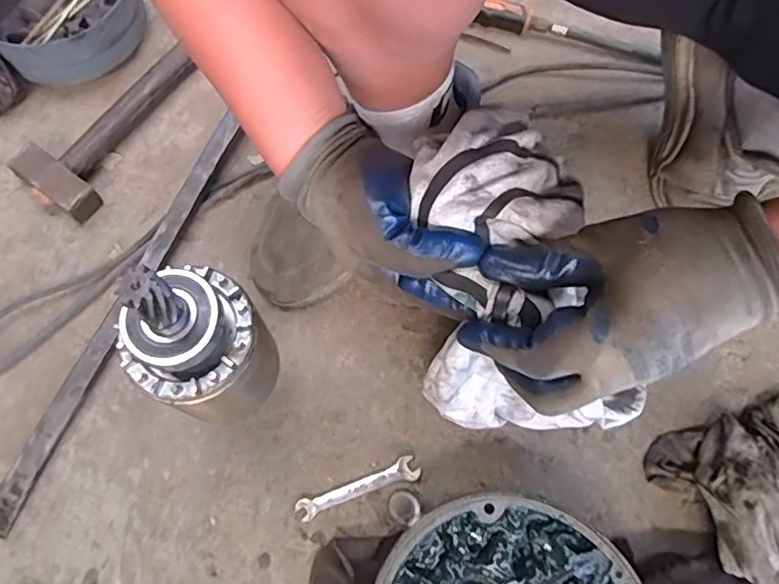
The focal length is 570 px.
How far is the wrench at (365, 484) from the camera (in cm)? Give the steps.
Edges: (295, 512), (419, 467)
True size across the view ≈ 11.9 cm
Size in the image = √((419 - 295)² + (512 - 467)²) = 132 px
Depth = focal length × true size / size in the image = 570 × 11.9 / 132 = 51.4 cm
